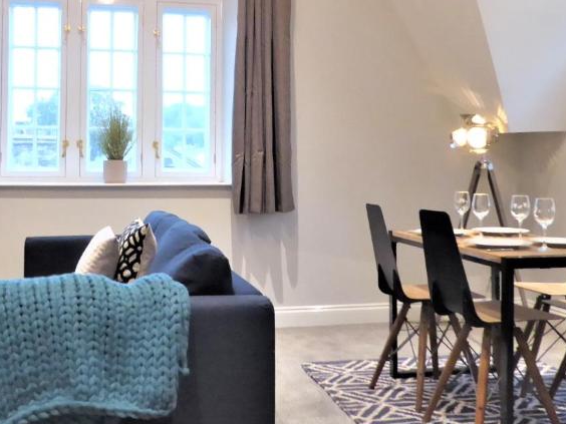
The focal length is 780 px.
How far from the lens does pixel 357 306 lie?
17.3 feet

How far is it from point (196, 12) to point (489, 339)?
311cm

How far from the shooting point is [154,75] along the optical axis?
5.02m

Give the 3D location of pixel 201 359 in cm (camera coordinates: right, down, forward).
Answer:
(-24, 42, 228)

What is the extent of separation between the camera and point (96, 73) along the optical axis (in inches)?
194

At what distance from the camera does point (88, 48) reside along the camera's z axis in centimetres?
490

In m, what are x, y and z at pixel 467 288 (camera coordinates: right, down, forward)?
(0.68, 0.28, 2.93)

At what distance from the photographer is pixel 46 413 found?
208 centimetres

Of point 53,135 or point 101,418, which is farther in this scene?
point 53,135

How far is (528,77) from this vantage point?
4.78 metres

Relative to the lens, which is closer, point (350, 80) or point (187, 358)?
point (187, 358)

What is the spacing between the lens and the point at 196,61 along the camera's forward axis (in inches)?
202

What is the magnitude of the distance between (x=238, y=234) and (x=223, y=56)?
119 centimetres

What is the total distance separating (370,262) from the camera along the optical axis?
5.27 metres

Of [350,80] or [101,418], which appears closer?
[101,418]

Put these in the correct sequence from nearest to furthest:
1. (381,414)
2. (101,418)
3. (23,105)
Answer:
(101,418) < (381,414) < (23,105)

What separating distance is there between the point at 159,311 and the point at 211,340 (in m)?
0.19

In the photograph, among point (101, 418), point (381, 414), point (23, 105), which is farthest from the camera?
point (23, 105)

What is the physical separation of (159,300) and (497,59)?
10.2ft

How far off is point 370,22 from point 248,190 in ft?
4.68

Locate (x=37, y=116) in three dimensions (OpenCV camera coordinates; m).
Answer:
(-1.55, -0.60, 4.90)

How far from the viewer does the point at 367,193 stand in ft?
17.2

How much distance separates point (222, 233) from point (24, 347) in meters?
2.94
